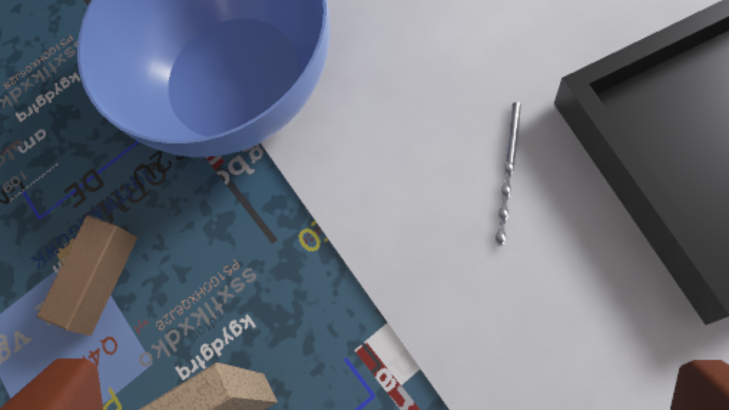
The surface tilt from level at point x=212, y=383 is 0 deg.
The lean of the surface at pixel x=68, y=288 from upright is 90 deg.
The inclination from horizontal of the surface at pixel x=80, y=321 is 90 deg.
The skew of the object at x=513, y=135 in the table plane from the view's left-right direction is 79 deg.
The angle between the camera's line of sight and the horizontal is 70 deg.
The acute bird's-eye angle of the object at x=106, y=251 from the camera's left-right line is 70 deg.
